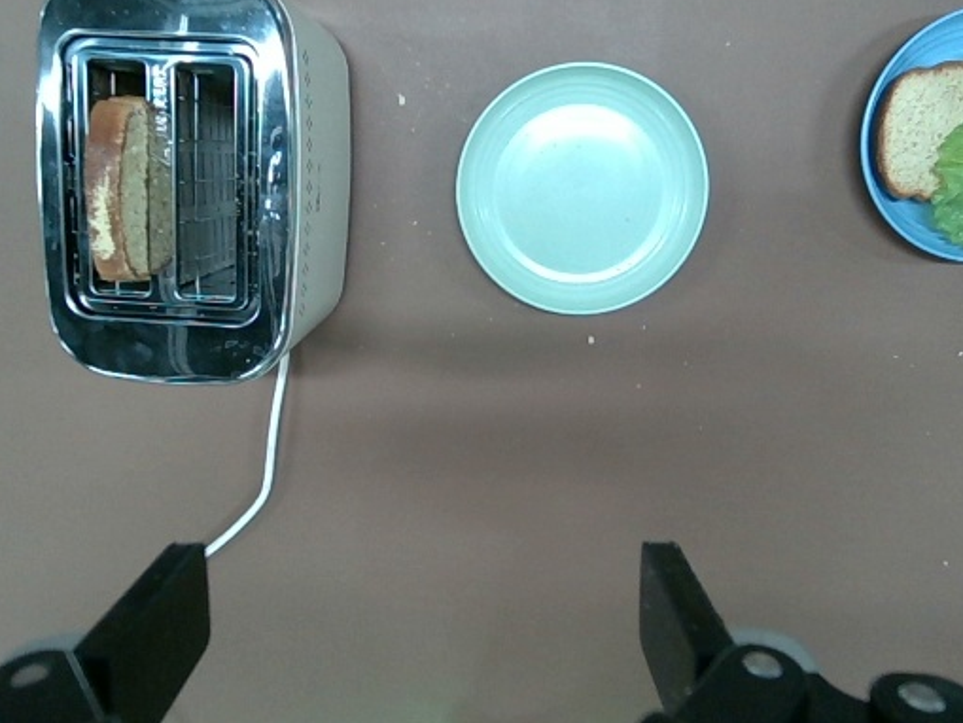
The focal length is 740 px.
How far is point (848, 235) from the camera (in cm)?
60.4
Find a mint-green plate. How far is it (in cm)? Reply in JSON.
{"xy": [583, 163], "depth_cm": 59.3}
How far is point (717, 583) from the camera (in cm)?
65.8
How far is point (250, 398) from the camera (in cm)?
64.2
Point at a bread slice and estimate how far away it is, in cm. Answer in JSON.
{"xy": [129, 176], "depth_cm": 39.4}
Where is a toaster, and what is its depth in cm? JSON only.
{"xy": [243, 82], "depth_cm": 41.7}
